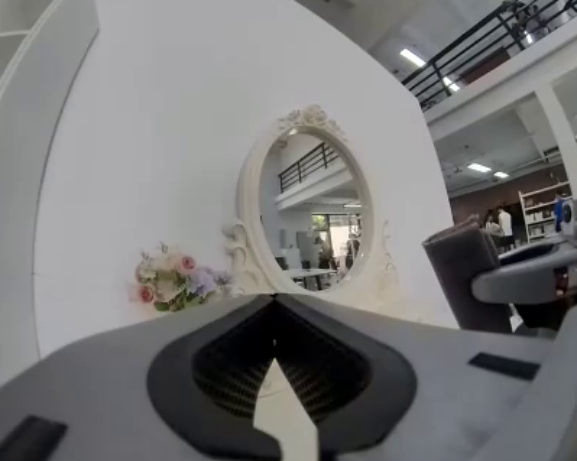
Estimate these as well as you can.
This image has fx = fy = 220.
Q1. As seen in the photo, which lies farther from the camera: point <381, 195> or point <446, 127>? Answer in a sentence.
A1. Point <446, 127> is the farther one.

Q2. Distance of point <223, 255> from the lens? Tell me briefly.
A2. Depth: 0.610 metres.

Q3. Given 0.27 metres, is point <234, 220> nearer the camera than that? (Y/N)
A3. N

Q4. In terms of distance from the camera, does point <346, 204> exceed point <279, 133>? (Y/N)
A4. Y

